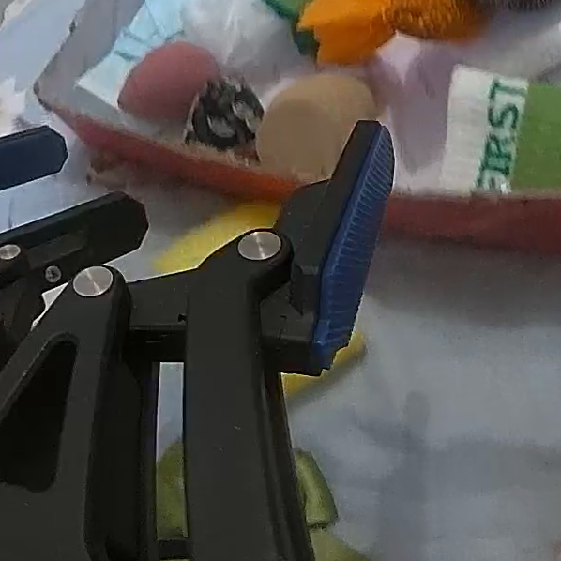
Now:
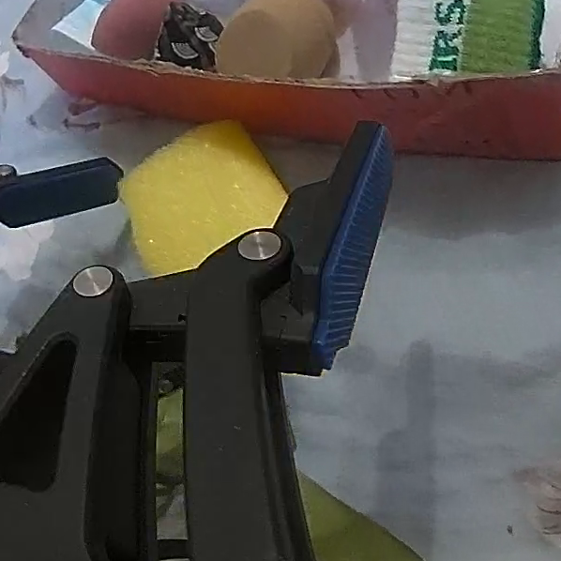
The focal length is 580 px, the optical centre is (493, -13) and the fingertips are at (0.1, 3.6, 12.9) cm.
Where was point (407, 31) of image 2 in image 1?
[458, 131]
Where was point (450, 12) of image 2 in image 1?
[503, 117]
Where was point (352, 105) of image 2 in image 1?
[400, 206]
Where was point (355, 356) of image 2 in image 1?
[395, 436]
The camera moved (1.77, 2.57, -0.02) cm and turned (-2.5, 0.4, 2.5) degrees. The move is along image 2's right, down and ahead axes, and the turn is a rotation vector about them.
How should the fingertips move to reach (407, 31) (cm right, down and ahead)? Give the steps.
In image 1: (458, 131)
Lens distortion: small
Without the rotation = (458, 131) rotated by (2.5, -0.4, -2.5) degrees = (460, 106)
Disparity in y = 106 - 31 = 75 px
Pixels from centre = 106 - (-13) = 119 px
Depth = (focal length * move down - pixels from centre * move ahead) / disparity = (580 * 2.57 - 119 * (-0.02)) / 75 = (1490.6 - (-2.38)) / 75 = 1492.98 / 75 = 19.9 cm
Right of the camera = (x - centre x) * depth / focal length = (407 - 493) * 19.9 / 580 = -3.0 cm
Down from the camera = (y - centre y) * depth / focal length = (31 - (-13)) * 19.9 / 580 = 1.5 cm
Offset = (right, down, depth) - fingertips = (-3.0, 1.5, 19.9) - (0.1, 3.6, 12.9) = (-3.1, -2.1, 7.0) cm
Would closing now pinch that exact spot? no
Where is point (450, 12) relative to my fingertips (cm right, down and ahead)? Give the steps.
In image 1: (503, 117)
Lens distortion: small
Without the rotation = (503, 117) rotated by (2.5, -0.4, -2.5) degrees = (504, 90)
Disparity in y = 90 - 12 = 78 px
Pixels from centre = 90 - (-13) = 103 px
Depth = (focal length * move down - pixels from centre * move ahead) / disparity = (580 * 2.57 - 103 * (-0.02)) / 78 = (1490.6 - (-2.06)) / 78 = 1492.66 / 78 = 19.1 cm
Right of the camera = (x - centre x) * depth / focal length = (450 - 493) * 19.1 / 580 = -1.4 cm
Down from the camera = (y - centre y) * depth / focal length = (12 - (-13)) * 19.1 / 580 = 0.8 cm
Offset = (right, down, depth) - fingertips = (-1.4, 0.8, 19.1) - (0.1, 3.6, 12.9) = (-1.5, -2.8, 6.2) cm
Would closing now pinch that exact spot? no
